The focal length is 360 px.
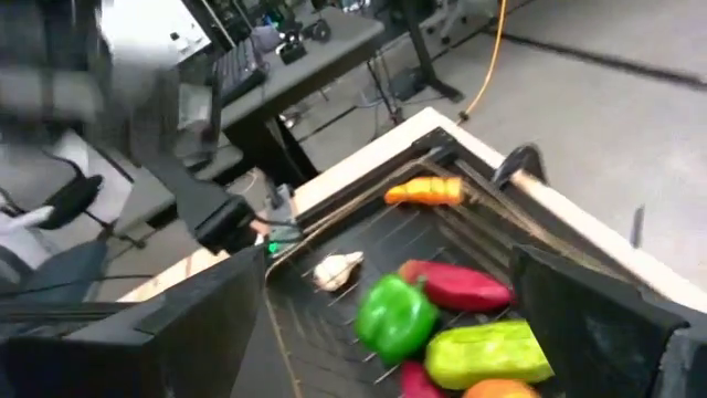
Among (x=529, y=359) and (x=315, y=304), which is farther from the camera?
(x=315, y=304)

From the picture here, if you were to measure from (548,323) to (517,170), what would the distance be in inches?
16.55

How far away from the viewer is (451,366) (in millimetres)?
308

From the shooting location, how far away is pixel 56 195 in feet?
8.301

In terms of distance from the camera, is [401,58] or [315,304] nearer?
[315,304]

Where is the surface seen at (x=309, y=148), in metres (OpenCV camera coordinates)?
(-0.390, -0.390, 2.751)

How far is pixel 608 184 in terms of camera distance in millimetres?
1372

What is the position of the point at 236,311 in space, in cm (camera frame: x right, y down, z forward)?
(-2.9, 2.6, 8.5)

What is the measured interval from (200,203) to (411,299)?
1.048ft

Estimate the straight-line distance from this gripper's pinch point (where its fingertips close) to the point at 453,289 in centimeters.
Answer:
28.9

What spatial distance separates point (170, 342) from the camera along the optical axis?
0.198 feet

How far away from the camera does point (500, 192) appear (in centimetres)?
47.1

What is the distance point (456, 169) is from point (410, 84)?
2266 millimetres

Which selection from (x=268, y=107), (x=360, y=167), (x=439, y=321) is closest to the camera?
(x=439, y=321)

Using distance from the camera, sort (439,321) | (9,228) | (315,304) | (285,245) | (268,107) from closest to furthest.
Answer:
1. (439,321)
2. (315,304)
3. (285,245)
4. (268,107)
5. (9,228)

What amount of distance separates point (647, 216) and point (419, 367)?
1276mm

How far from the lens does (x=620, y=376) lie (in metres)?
0.068

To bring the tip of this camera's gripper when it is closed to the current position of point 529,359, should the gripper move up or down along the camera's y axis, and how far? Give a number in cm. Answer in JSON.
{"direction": "down", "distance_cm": 11.1}

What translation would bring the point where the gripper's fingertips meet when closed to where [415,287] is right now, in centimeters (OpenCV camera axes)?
(4.5, 7.1, 25.4)

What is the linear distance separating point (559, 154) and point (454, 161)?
4.173 feet

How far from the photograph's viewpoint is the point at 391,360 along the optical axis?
1.150ft

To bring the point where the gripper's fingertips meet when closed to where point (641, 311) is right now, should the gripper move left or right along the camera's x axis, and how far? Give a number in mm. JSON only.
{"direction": "right", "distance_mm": 41}

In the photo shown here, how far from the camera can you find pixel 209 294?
7.2 centimetres

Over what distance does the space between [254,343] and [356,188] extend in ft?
0.936

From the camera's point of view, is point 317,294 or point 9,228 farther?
point 9,228

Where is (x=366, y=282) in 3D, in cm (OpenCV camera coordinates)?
(0.7, 11.0, 47.9)

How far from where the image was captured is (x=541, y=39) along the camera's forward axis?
2.348m
